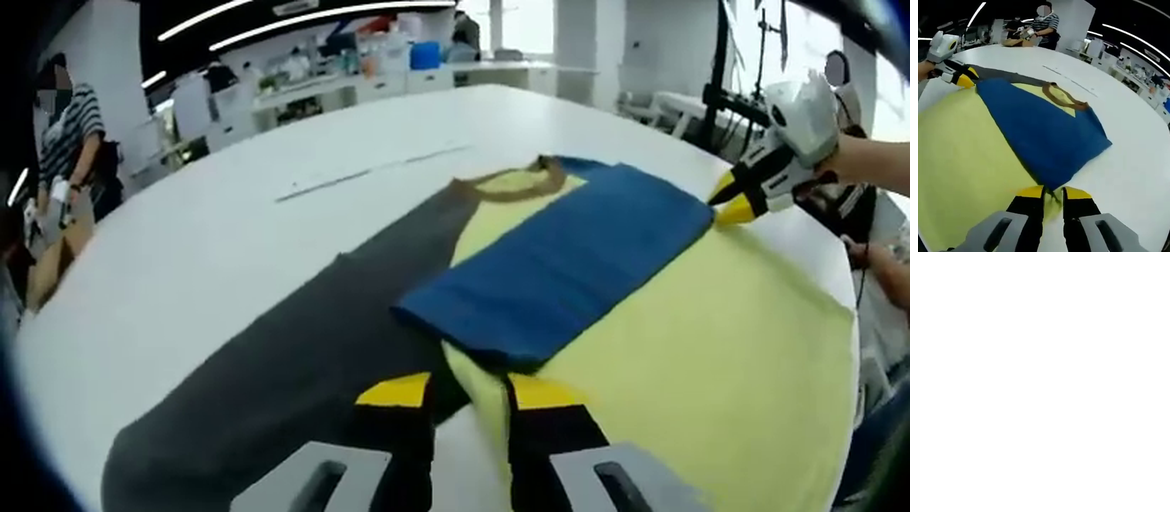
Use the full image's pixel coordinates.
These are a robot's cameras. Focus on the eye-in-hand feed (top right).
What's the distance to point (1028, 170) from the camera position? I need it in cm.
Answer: 13.3
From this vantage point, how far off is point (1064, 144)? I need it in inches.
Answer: 6.5
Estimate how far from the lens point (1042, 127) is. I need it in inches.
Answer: 7.3
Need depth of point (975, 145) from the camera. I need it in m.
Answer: 0.143
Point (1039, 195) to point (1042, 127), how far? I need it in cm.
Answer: 11.7
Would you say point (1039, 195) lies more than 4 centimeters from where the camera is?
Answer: Yes
